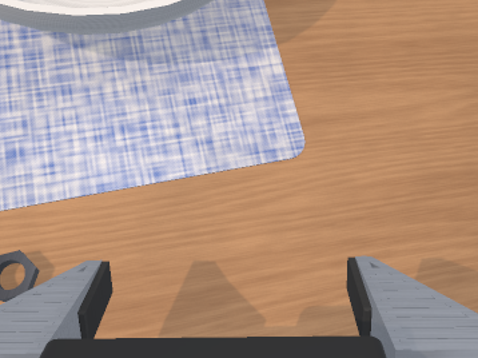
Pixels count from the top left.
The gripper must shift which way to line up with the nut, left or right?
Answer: Left.
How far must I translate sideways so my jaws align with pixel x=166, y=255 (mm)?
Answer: 27 mm to the left.
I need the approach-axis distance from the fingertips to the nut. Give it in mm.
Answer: About 29 mm.
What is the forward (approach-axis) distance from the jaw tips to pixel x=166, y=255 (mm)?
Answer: About 47 mm.
